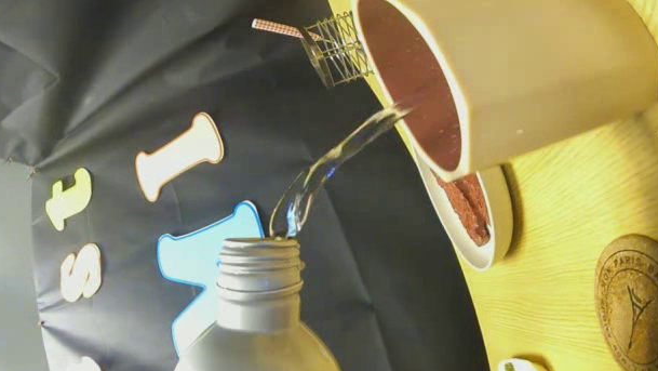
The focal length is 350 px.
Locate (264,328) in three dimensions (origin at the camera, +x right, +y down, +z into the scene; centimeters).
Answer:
(-1.9, 5.0, 9.8)

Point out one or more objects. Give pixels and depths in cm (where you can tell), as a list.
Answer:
- worktop (638, 190)
- saucer (495, 228): 25.6 cm
- cup (519, 61)

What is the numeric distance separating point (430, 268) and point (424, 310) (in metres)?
0.08

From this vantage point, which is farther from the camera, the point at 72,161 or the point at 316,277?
the point at 72,161

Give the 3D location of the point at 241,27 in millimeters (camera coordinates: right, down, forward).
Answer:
(-202, -490, 836)

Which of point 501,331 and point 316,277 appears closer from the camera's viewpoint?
point 501,331

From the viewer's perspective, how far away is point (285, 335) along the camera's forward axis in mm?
100

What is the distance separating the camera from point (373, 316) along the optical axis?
0.57 m

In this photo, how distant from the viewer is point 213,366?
0.09 meters

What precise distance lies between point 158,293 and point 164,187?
30.2 centimetres

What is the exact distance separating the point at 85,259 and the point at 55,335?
0.36 metres

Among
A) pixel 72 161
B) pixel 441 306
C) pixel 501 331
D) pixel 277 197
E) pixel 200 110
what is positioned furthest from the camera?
pixel 72 161

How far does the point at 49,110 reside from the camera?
89.7 cm

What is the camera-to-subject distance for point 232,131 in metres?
0.80

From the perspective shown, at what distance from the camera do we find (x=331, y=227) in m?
0.65

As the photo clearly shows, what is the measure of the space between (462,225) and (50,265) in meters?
1.24

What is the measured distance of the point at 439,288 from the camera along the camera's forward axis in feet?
1.83

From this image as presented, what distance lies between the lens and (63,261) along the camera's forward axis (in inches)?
34.78
